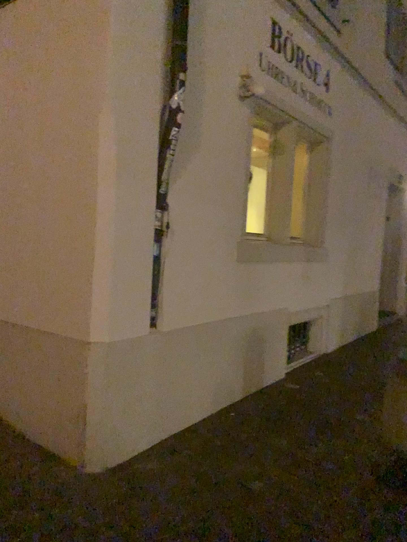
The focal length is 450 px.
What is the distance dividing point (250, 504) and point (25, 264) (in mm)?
2032

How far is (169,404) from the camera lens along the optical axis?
3.18m

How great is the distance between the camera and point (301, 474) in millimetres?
2799

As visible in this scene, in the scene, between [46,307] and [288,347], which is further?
[288,347]

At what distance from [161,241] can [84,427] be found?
48.9 inches

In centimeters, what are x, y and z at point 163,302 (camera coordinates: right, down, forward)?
(-27, 26, 307)

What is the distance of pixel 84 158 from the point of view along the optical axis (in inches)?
105

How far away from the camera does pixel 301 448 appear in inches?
123

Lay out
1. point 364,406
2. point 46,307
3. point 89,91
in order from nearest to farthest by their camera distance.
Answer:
1. point 89,91
2. point 46,307
3. point 364,406

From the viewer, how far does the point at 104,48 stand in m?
2.53

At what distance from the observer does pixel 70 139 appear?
108 inches

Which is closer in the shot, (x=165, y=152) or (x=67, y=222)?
(x=67, y=222)

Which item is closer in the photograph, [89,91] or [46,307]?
[89,91]

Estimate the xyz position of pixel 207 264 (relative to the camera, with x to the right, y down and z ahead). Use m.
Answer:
(0.04, 0.00, 3.44)

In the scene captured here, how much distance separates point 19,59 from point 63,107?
0.65 metres

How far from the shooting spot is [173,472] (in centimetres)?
271

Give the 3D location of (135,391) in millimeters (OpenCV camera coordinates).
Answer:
(-427, 808, 2877)

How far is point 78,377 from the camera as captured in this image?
268cm

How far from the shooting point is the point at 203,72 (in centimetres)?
323

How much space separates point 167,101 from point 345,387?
319 cm

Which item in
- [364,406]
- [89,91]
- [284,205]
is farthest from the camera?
[284,205]

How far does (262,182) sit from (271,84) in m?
0.98

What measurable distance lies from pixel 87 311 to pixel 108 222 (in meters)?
0.53
